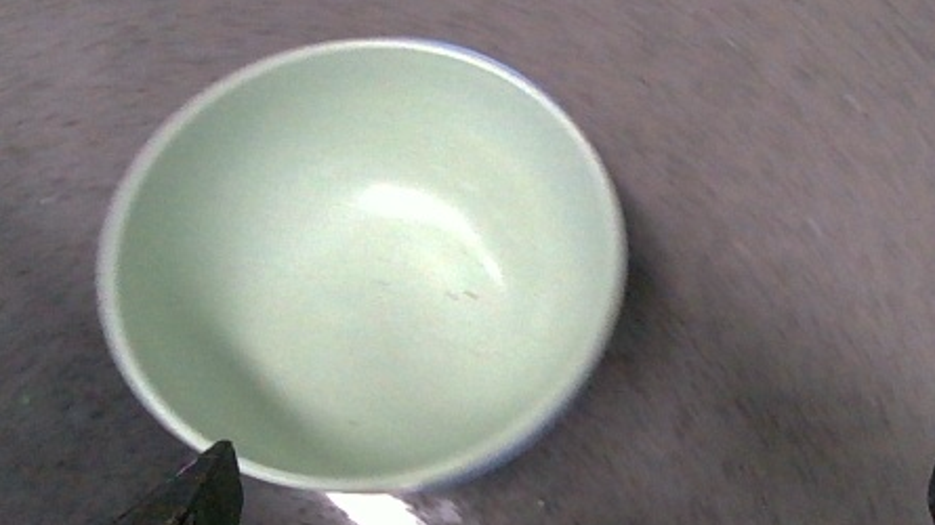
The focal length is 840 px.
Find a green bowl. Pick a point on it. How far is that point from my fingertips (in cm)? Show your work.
Where the fingertips would meet: pixel (567, 463), depth ≈ 10.0 cm
Green bowl: pixel (362, 253), depth ≈ 27.3 cm
Ahead = object depth - fingertip depth = 27.3 - 10.0 = 17.3 cm
Right of the fingertips ≈ -5.3 cm
Down from the fingertips ≈ -3.0 cm
Total distance = √(ahead² + right² + down²) = √(17.3² + (-5.3)² + (-3.0)²) = 18.3 cm
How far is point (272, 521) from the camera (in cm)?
27.0
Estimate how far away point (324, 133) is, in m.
0.263
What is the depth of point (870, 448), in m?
0.263
